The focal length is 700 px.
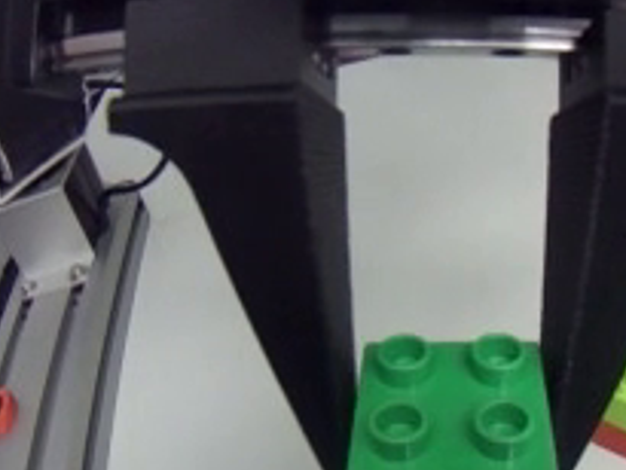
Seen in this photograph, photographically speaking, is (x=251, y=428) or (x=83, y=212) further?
(x=83, y=212)

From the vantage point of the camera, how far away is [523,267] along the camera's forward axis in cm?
39.3

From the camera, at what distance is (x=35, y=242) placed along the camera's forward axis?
1.407 feet

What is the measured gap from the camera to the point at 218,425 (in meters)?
0.355

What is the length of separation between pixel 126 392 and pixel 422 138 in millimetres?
295

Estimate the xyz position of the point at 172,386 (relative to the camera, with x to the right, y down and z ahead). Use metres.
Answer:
(-0.082, 0.084, 0.388)

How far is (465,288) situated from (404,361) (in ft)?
0.907

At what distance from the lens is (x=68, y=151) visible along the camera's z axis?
1.438ft

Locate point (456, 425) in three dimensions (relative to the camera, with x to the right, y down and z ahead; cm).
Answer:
(2.3, 3.1, 10.9)

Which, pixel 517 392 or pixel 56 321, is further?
pixel 56 321

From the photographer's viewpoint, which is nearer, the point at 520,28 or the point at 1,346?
the point at 520,28

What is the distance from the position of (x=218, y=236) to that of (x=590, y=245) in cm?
5.6

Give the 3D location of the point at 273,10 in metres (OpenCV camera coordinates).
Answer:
(-0.007, -0.033, 0.101)

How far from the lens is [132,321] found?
1.459 ft

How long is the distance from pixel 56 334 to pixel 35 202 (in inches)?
3.32

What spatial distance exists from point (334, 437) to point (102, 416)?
0.281m

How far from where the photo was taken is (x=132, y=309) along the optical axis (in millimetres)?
454

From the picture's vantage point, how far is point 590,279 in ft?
0.326

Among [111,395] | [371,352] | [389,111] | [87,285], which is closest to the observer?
[371,352]

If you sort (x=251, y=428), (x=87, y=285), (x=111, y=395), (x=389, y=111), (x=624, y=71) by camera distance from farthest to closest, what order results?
(x=389, y=111)
(x=87, y=285)
(x=111, y=395)
(x=251, y=428)
(x=624, y=71)

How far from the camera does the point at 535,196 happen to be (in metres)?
0.445

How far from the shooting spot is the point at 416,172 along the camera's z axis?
0.501 meters

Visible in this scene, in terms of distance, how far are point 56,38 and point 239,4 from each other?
4.3 cm
